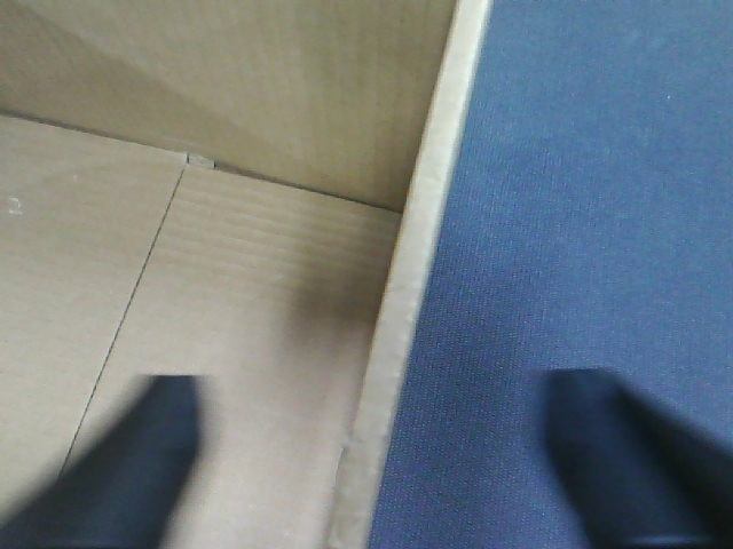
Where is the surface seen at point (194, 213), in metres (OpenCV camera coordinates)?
(-0.096, -0.024, 0.317)

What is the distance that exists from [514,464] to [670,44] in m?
0.298

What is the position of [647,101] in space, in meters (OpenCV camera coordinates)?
(0.182, -0.100, 0.370)

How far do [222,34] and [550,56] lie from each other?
0.838ft

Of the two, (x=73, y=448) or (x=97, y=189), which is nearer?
(x=73, y=448)

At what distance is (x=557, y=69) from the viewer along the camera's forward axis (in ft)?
1.228

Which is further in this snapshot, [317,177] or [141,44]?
[317,177]

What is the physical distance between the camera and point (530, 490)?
0.310 metres

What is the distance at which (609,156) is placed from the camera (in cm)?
35.7

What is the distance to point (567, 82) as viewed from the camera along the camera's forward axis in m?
0.370

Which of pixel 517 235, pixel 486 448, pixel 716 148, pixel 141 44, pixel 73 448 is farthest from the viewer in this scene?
pixel 716 148

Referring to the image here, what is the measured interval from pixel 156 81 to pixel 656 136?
302 millimetres

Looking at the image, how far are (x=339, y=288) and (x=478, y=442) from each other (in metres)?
0.110

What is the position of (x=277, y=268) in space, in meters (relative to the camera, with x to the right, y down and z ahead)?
(-0.048, 0.007, 0.308)

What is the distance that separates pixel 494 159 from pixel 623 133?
8.4 cm

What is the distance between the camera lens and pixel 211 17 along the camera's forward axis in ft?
0.622

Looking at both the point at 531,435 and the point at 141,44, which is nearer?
the point at 141,44

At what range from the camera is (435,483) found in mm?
289

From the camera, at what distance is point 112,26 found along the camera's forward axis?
210 millimetres

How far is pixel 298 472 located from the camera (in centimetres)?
27.1

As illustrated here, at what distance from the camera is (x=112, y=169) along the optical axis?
32.5cm

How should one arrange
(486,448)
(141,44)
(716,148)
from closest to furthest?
(141,44) → (486,448) → (716,148)

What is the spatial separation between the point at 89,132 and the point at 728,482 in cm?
34.7
